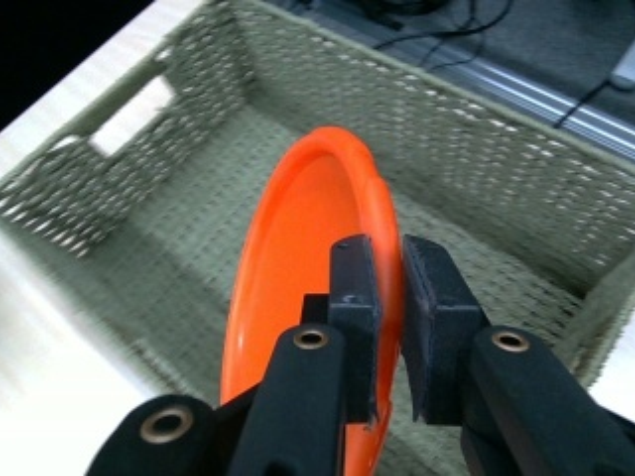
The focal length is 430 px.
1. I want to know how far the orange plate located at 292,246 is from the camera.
212 mm
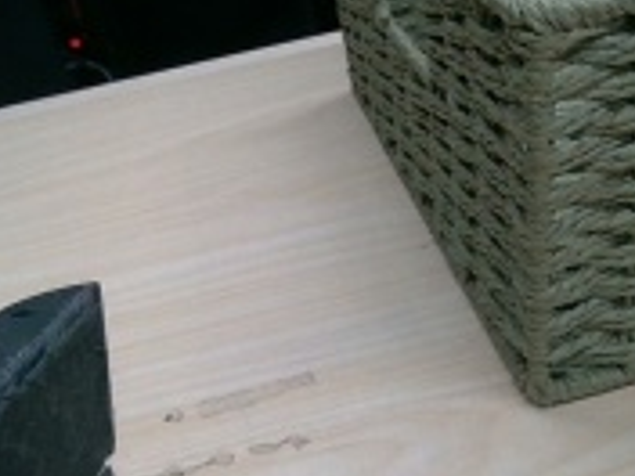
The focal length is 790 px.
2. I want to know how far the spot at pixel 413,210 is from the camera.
334 mm
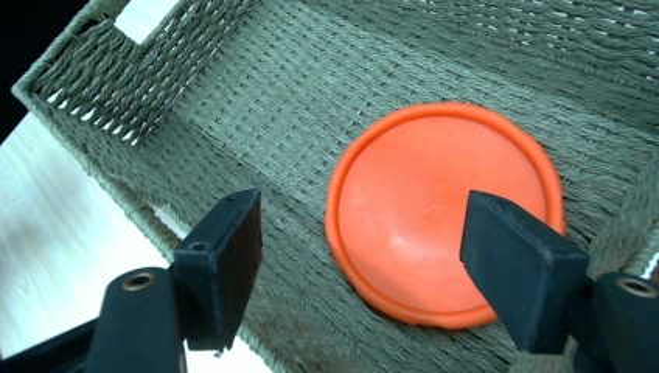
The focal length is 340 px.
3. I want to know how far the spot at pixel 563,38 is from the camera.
229 mm
